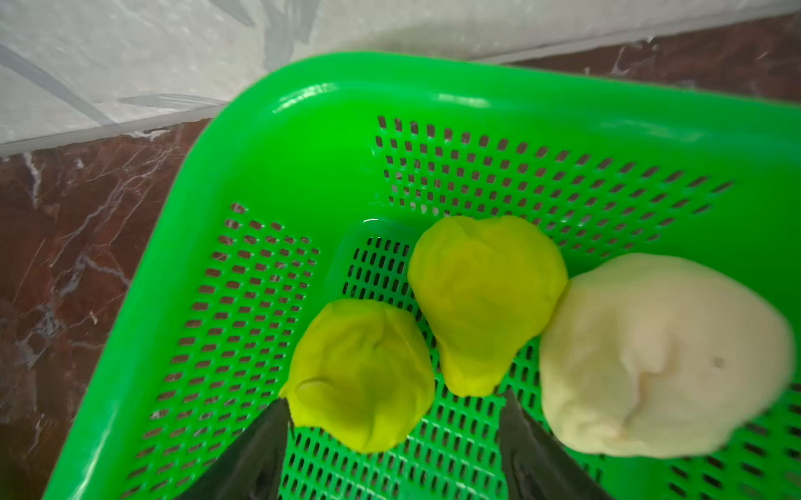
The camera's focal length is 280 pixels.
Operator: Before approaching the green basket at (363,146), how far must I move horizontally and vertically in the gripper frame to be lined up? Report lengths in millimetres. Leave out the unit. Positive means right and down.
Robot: (-15, -69)
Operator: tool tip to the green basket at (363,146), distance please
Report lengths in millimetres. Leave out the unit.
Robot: 108
